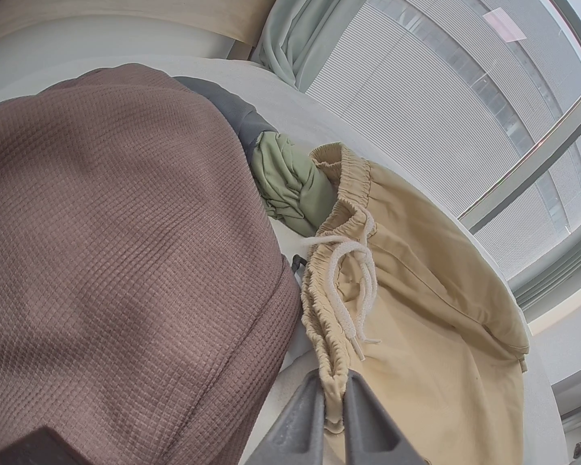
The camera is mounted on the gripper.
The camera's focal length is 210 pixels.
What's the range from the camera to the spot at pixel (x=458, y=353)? around 16.8 centimeters
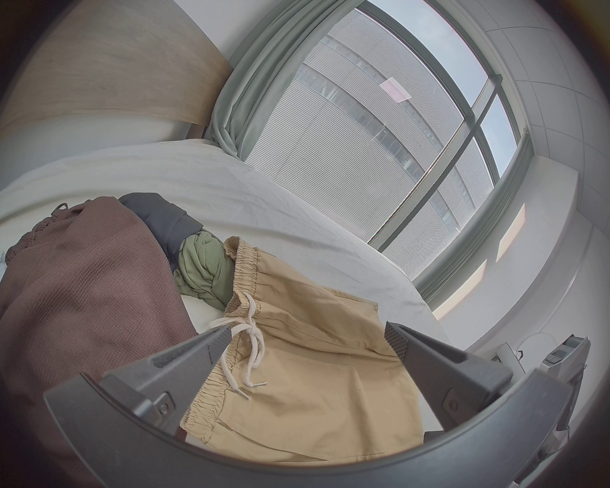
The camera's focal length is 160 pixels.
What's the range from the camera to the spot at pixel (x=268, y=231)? around 45.7 centimeters
